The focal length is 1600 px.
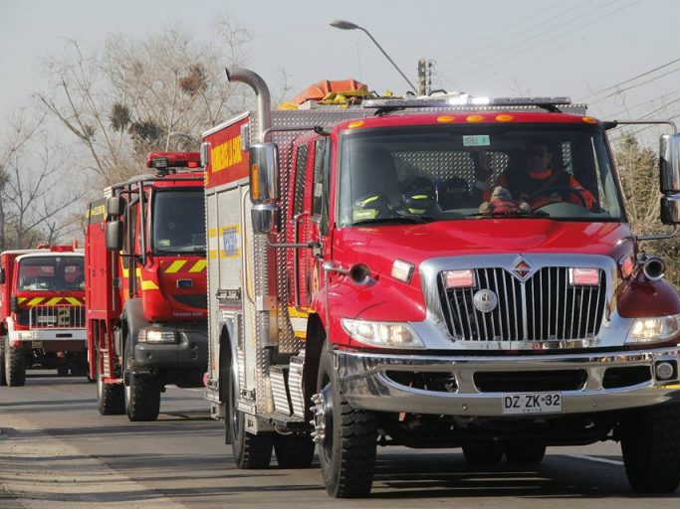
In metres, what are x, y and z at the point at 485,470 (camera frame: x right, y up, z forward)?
(1.15, -1.72, 12.70)

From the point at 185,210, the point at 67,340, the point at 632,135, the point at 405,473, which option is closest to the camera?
the point at 405,473

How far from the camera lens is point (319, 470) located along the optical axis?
1306cm

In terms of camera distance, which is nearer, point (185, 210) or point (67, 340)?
point (185, 210)

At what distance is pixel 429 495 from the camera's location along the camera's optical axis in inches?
427

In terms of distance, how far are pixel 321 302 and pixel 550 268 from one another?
5.29 feet

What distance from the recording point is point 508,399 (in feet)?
31.4

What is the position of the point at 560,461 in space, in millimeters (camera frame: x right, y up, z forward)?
(1863, -1757, 13527)

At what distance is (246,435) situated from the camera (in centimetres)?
1315

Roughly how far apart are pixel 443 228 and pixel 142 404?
10.6m

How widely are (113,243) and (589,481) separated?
9.63 m

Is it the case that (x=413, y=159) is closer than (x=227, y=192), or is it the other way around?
(x=413, y=159)

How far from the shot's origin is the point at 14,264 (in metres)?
34.1

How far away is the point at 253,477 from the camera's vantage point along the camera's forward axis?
12598 mm

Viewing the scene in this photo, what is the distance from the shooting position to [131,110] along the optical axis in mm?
67872

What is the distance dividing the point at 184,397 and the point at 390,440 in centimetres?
1675

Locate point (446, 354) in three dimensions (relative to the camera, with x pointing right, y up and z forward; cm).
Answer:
(64, -60, 963)

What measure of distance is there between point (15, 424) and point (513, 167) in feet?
37.0

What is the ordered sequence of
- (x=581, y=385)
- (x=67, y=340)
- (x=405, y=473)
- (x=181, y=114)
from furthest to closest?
(x=181, y=114) > (x=67, y=340) > (x=405, y=473) > (x=581, y=385)

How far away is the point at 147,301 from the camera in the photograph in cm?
1970

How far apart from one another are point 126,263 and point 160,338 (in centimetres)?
187

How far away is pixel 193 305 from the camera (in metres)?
19.7
